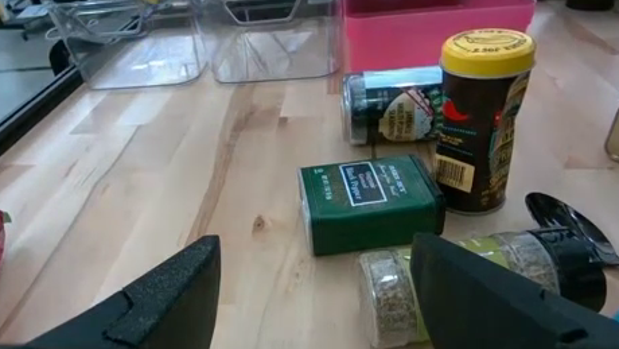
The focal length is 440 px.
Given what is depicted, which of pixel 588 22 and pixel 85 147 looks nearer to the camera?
pixel 85 147

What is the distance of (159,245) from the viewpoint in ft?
0.946

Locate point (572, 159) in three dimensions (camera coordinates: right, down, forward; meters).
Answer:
(0.194, -0.011, 0.336)

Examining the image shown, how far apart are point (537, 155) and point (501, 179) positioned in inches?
3.22

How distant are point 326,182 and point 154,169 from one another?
169 mm

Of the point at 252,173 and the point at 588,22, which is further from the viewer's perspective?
the point at 588,22

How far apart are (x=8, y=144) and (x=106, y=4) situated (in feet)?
0.583

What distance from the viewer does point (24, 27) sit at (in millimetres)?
3789

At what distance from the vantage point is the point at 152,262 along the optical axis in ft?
0.904

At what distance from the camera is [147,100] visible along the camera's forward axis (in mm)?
480

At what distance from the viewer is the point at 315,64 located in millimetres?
481

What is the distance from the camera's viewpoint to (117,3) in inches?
17.54

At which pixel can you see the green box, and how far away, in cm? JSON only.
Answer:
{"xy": [372, 202], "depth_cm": 26.1}

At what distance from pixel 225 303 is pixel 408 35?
32.1cm

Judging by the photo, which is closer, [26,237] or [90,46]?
[26,237]

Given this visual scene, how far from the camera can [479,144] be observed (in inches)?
10.33

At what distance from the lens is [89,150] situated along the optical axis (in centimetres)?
40.2

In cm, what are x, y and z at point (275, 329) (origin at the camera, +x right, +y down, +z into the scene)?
(-1.9, 8.2, 23.0)
